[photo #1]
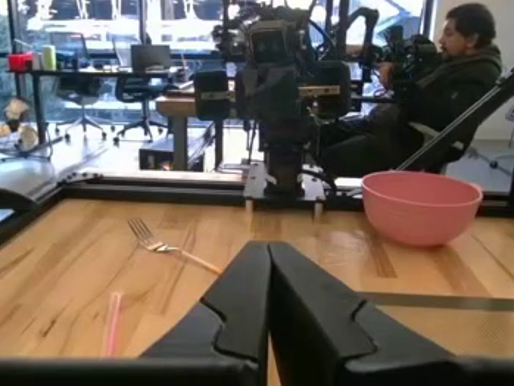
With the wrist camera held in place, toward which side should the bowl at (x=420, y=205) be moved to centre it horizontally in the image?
left
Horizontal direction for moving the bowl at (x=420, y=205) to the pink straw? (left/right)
left
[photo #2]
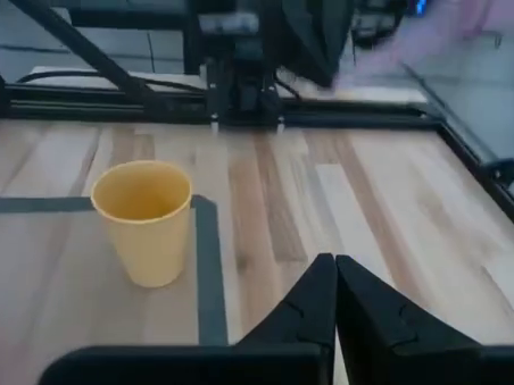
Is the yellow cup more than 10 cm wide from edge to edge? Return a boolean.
false
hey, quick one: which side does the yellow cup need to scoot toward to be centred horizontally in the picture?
right
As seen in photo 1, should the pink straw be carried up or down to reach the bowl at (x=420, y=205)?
up
